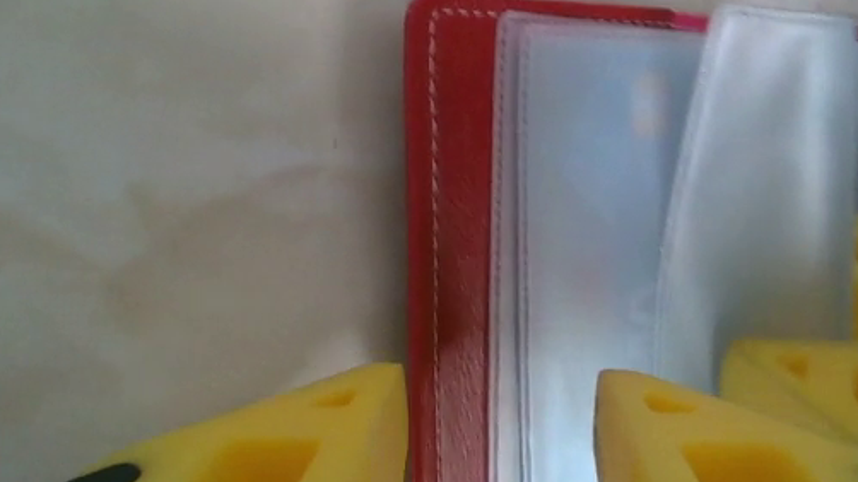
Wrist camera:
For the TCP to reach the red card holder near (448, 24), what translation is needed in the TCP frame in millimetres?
9 millimeters left, 44 millimeters up, 34 millimeters forward
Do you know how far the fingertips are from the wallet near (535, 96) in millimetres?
48 millimeters
